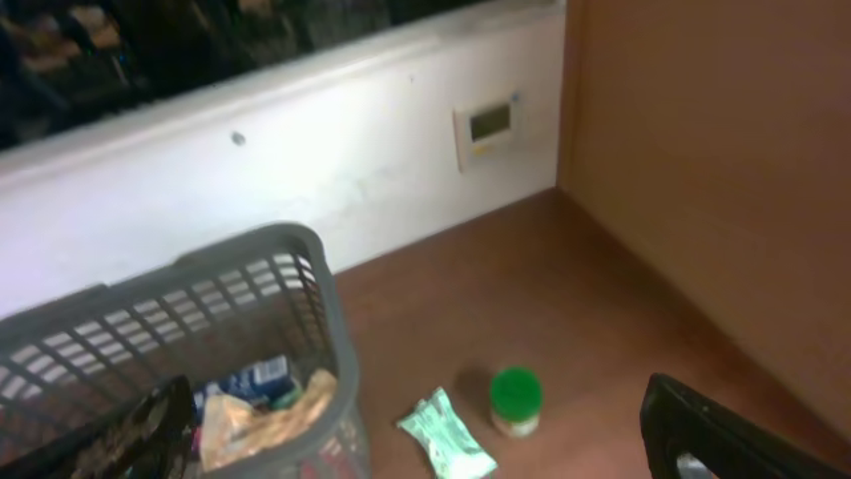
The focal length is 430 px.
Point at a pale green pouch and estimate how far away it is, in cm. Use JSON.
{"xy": [446, 435], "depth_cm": 58.2}
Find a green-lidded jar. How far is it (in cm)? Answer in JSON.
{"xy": [513, 401], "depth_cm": 54.7}
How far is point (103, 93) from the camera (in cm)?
57.3
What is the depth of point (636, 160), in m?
0.711
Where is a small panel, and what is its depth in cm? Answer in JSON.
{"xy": [486, 123], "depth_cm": 76.8}
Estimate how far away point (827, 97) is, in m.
0.431
